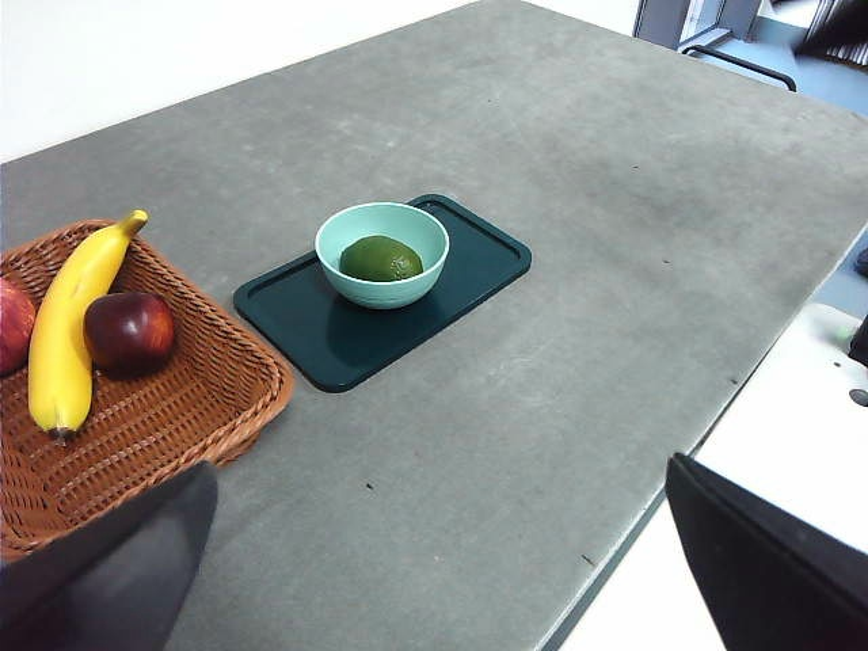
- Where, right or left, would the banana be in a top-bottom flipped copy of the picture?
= left
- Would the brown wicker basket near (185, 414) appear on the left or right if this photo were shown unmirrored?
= left
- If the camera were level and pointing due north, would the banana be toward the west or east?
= west
